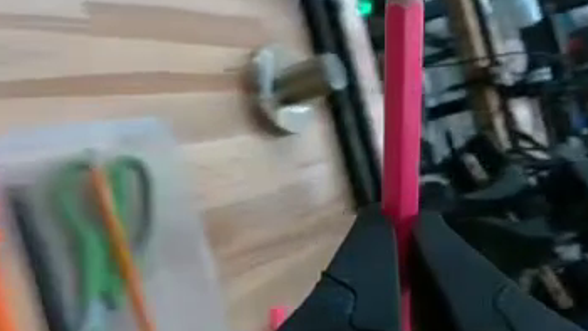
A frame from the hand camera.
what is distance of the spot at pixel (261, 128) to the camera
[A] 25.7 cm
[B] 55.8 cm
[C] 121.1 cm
[B] 55.8 cm
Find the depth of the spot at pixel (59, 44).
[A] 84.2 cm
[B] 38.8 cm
[B] 38.8 cm
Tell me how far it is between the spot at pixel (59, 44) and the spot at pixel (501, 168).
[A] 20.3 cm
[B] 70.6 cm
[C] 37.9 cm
[C] 37.9 cm
